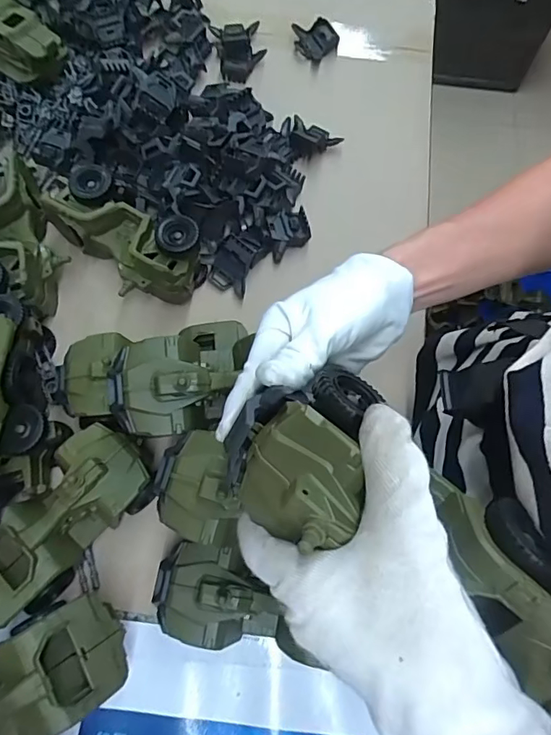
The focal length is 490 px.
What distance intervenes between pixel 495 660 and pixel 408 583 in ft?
0.136

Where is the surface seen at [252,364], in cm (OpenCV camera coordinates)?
(-1.4, -0.2, 29.0)

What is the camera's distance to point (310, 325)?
0.942 feet

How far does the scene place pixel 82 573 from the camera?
1.467 feet

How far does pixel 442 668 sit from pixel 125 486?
298mm

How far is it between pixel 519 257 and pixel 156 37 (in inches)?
23.20

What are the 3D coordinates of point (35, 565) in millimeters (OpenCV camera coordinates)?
(-195, 161, 399)

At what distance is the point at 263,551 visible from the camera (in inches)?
9.66

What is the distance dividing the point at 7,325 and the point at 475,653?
0.394 metres

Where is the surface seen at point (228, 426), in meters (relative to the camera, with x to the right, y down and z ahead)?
(-0.026, 0.033, 0.274)

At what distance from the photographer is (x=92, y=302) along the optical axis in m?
0.549

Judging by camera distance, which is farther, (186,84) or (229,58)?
(229,58)

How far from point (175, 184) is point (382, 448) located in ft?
1.402

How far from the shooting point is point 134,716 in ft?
1.374

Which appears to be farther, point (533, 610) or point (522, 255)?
point (522, 255)

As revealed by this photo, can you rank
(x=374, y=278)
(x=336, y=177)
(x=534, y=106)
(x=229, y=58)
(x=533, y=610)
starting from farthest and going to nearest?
(x=534, y=106), (x=336, y=177), (x=229, y=58), (x=374, y=278), (x=533, y=610)

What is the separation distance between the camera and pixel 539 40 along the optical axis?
1381 millimetres

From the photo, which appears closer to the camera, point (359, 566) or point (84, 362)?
point (359, 566)

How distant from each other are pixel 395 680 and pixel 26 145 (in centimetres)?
66.8

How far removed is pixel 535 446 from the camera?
0.248 m

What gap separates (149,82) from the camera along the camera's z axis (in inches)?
21.51

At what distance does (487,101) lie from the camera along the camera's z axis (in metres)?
1.477

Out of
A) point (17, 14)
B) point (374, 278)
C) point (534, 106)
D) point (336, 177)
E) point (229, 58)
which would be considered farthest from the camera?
point (534, 106)
